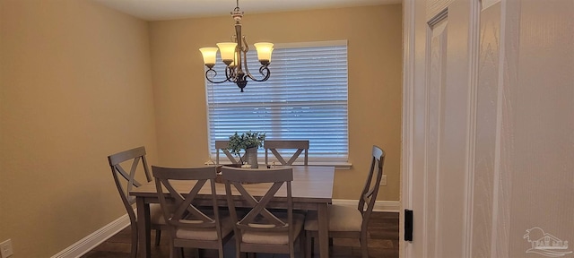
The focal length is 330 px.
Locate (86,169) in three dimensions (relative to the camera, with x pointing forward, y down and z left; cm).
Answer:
(304, 38, 186)

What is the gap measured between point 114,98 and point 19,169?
47.0 inches

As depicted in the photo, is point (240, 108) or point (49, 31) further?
point (240, 108)

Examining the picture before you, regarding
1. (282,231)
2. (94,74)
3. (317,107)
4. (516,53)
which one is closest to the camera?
(516,53)

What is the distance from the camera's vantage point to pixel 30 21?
246 centimetres

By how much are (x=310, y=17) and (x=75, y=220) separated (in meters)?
3.05

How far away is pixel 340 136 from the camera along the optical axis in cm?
380

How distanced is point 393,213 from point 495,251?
3437 mm

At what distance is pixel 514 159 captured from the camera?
1.46 ft

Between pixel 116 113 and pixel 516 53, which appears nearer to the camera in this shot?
pixel 516 53

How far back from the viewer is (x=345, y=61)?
3.66 m

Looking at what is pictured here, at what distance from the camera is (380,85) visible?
11.8ft

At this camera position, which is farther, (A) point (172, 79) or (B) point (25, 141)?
(A) point (172, 79)

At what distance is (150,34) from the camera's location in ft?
12.9

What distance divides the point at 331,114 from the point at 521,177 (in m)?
3.37

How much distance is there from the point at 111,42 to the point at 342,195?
3.01 metres

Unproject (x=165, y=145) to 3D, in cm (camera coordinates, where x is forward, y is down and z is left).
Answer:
(411, 21, 153)

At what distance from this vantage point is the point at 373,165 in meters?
2.57

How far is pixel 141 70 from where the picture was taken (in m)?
3.82

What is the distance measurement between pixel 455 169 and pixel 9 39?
291 centimetres

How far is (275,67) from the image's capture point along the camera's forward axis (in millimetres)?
3791

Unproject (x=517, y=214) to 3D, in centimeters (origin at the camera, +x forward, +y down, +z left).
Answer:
(44, 12, -31)

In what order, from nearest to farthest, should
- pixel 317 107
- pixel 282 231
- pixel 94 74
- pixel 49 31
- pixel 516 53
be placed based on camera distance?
pixel 516 53 → pixel 282 231 → pixel 49 31 → pixel 94 74 → pixel 317 107
